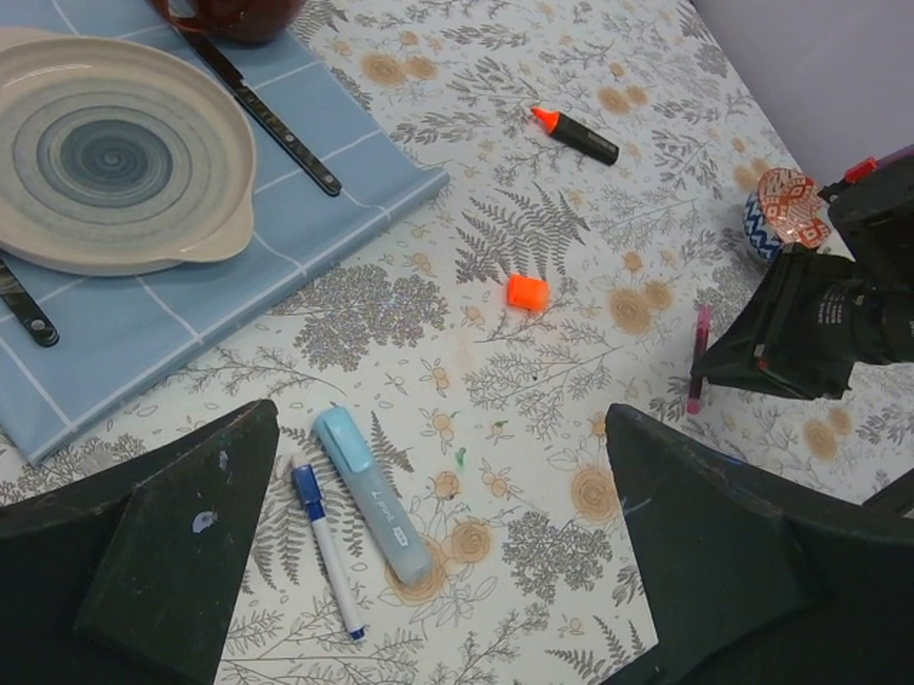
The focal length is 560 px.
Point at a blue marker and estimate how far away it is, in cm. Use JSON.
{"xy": [392, 528], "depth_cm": 34.2}
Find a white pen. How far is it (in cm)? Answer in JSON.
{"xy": [303, 471], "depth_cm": 33.6}
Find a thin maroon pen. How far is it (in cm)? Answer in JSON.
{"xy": [703, 328], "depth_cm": 51.3}
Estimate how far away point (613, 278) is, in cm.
50.6
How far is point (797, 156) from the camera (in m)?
0.730
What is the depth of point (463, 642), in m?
0.343
